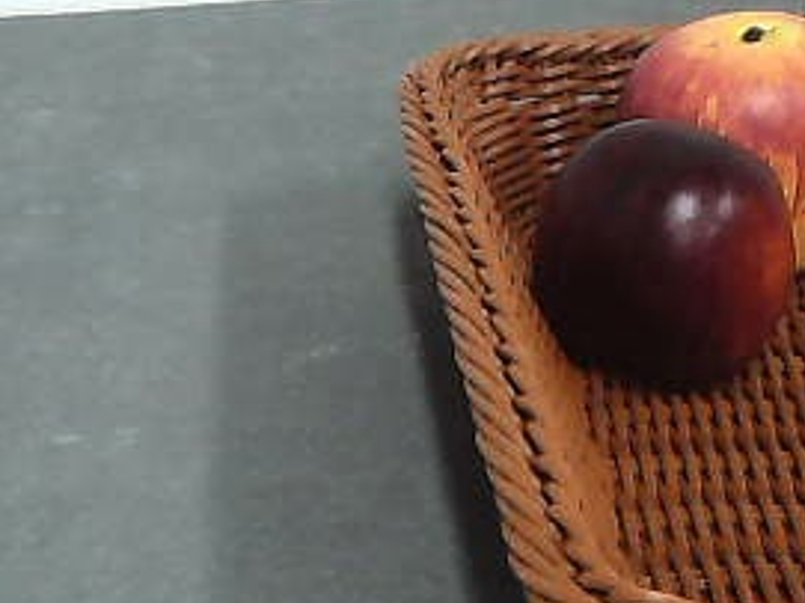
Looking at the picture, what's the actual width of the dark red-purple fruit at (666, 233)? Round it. 0.06 m.
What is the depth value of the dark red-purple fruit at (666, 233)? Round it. 0.32 m.
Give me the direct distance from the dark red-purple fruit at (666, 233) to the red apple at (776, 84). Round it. 0.07 m.
